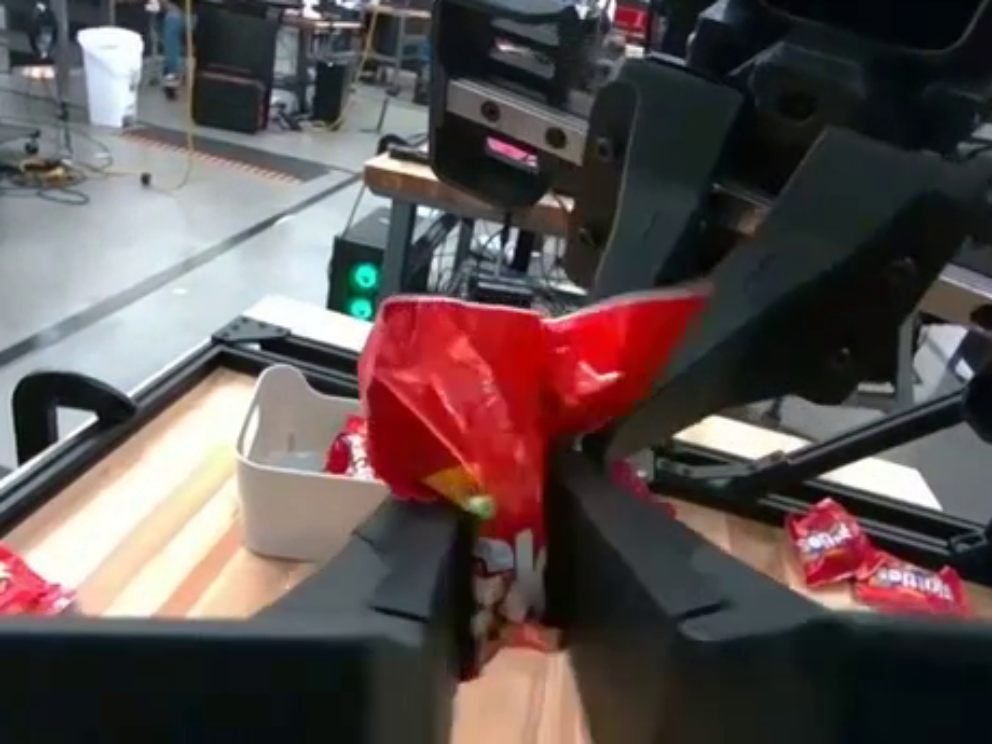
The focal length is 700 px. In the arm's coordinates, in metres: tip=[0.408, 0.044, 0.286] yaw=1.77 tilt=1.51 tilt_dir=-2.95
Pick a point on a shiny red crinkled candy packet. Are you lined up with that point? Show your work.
Shiny red crinkled candy packet: pixel (497, 408)
Spot straight below the gripper: (513, 483)
Offset right in the picture: about -0.006 m
Offset up in the picture: about -0.011 m (measured in the arm's xy plane; from this camera angle, the point appears above the landing spot)
Picture right, in the arm's axes = (cos(yaw), sin(yaw)) = (cos(1.77), sin(1.77)) = (-0.198, 0.980)
Picture up, in the arm's axes = (-sin(yaw), cos(yaw)) = (-0.980, -0.198)
Move = offset right * picture right + offset up * picture up = -0.006 * (-0.198, 0.980) + (-0.011) * (-0.980, -0.198) = (0.012, -0.004) m
Goal = tip + move = (0.408, 0.044) + (0.012, -0.004) = (0.420, 0.040) m
Length of the move = sqrt(0.012^2 + (-0.004)^2) = 0.013 m
Lined up (within 0.02 m)? 0.013 < 0.02, so yes
